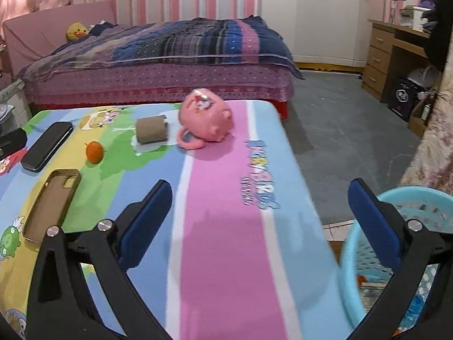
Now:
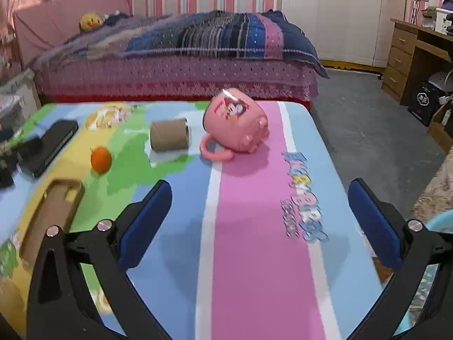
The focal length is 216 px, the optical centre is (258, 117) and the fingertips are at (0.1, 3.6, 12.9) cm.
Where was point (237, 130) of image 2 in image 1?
[205, 122]
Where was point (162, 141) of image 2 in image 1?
[146, 135]
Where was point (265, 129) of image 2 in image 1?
[229, 121]
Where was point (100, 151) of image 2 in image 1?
[94, 145]
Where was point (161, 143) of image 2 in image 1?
[145, 136]
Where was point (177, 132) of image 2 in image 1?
[158, 127]
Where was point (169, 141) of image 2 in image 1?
[151, 134]
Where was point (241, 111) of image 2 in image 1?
[208, 105]
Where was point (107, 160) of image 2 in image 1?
[100, 152]
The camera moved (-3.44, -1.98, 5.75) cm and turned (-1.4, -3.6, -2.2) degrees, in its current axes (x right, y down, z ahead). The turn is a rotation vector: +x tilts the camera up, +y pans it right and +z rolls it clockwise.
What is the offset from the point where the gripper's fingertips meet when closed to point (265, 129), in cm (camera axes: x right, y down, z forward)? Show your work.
Match in image 1: (229, 121)
Lens distortion: small
Without the rotation = (229, 121) rotated by (1.4, 3.6, 2.2) degrees = (243, 115)
Parallax in x = 243 − 265 = -22 px
Pixels from centre = 243 − 258 = -15 px
Depth = (focal length × move right − pixels from centre × move ahead) ÷ parallax = (216 × (-3.44) − (-15) × 5.75) ÷ (-22) = (-743.04 − (-86.25)) ÷ (-22) = -656.79 ÷ (-22) = 29.9 cm
Right of the camera = (x − centre x) × depth ÷ focal length = (265 − 258) × 29.9 ÷ 216 = 1.0 cm
Down from the camera = (y − centre y) × depth ÷ focal length = (129 − 117) × 29.9 ÷ 216 = 1.7 cm
Offset = (right, down, depth) − fingertips = (1.0, 1.7, 29.9) − (0.1, 3.6, 12.9) = (0.9, -1.9, 17.0) cm
Is that point where the fingertips would close? no
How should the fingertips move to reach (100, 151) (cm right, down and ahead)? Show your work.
Match in image 1: (94, 145)
Lens distortion: too large to triangulate
Depth by eye ≈ 24.9 cm
Right of the camera ≈ -22.9 cm
Down from the camera ≈ 5.0 cm
Offset = (right, down, depth) − fingertips = (-22.9, 5.0, 24.9) − (0.1, 3.6, 12.9) = (-23.0, 1.4, 12.0) cm
Is that point where the fingertips would close? no
